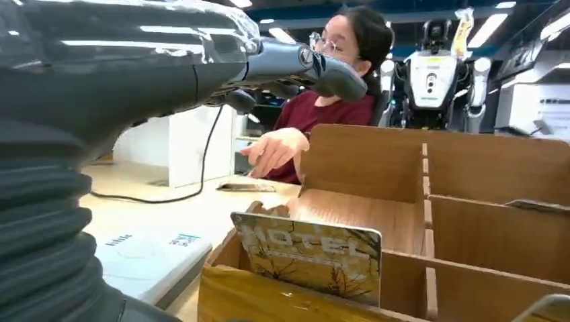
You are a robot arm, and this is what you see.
Prompt: Work out how far the spot at pixel (495,198) is from the spot at pixel (406,174).
[A] 12.6 cm
[B] 44.8 cm
[C] 6.7 cm
[D] 23.7 cm
Response: C

Prompt: Next, the distance between the spot at pixel (320,138) and the spot at pixel (503,154).
[A] 1.7 cm
[B] 3.5 cm
[C] 14.0 cm
[D] 7.0 cm
Response: C

Prompt: How far does the spot at pixel (406,174) lie from the point of view of this shot?
[A] 16.4 cm
[B] 23.8 cm
[C] 11.3 cm
[D] 34.6 cm
Response: B

Prompt: How far apart are the spot at pixel (470,70) and the spot at pixel (499,247) in real space, point to point?
[A] 330.9 cm
[B] 208.1 cm
Response: B

